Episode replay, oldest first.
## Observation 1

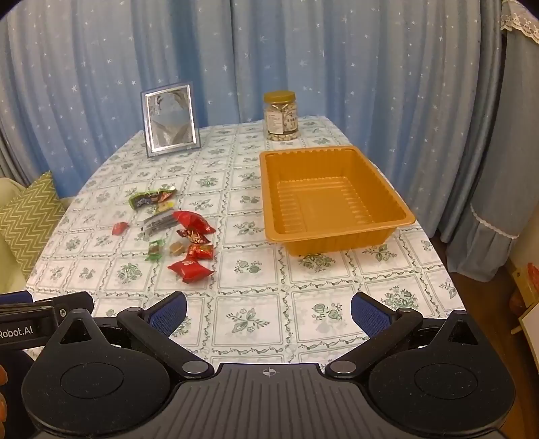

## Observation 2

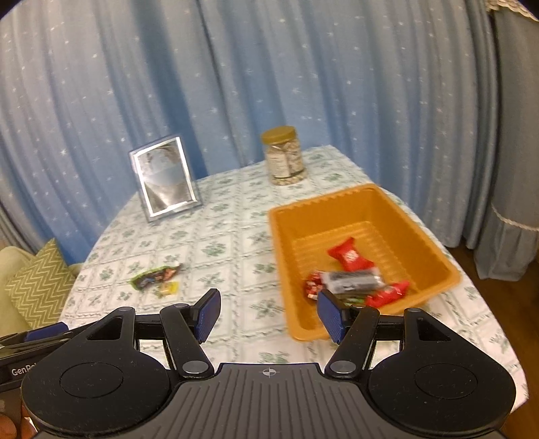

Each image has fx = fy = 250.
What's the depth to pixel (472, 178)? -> 964 millimeters.
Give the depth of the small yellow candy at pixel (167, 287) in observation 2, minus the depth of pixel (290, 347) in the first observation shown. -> 176 millimeters.
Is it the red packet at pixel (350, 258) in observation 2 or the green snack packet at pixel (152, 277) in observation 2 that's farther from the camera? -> The green snack packet.
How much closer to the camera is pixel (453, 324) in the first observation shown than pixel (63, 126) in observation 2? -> 653 millimeters.
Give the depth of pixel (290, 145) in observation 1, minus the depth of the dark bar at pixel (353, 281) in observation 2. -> 353 millimeters.
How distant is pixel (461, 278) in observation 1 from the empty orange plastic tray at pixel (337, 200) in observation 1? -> 1248 millimeters.
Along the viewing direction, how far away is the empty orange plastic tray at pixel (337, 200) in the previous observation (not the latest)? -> 479 millimeters.
